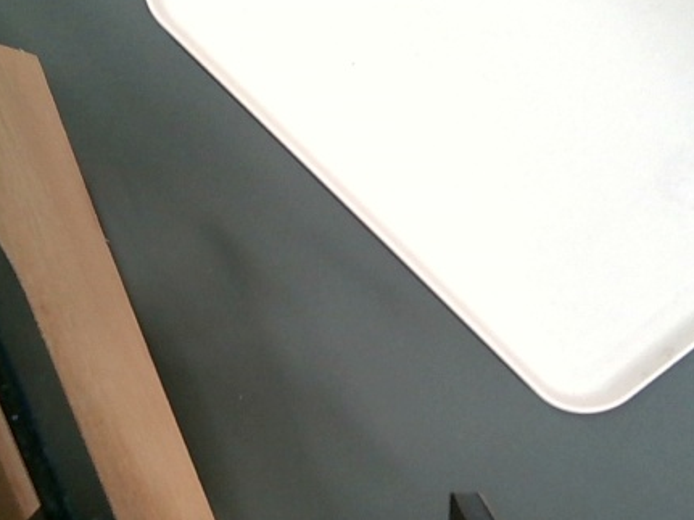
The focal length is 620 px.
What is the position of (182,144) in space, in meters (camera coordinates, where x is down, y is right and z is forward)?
(-0.074, -0.105, 0.392)

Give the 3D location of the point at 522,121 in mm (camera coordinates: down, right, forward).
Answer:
(-77, 97, 357)

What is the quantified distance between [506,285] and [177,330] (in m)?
0.214

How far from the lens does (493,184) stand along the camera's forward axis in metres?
0.364

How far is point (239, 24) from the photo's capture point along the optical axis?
0.375m

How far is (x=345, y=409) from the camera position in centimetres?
40.1

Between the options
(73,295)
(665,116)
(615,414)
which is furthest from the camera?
(615,414)

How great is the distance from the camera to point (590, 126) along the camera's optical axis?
1.156 ft

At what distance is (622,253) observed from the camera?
35.9 centimetres

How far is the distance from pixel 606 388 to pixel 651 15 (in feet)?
0.671

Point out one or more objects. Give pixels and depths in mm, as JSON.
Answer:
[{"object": "handle", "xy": [18, 372], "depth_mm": 115}]

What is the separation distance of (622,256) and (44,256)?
0.299 meters

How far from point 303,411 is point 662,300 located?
0.735 ft

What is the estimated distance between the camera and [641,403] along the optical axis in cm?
37.0

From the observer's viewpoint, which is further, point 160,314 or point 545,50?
point 160,314

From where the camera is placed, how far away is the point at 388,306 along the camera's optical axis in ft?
1.266

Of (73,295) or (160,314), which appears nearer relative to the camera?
(73,295)

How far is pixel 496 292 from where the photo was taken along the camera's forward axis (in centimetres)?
37.2
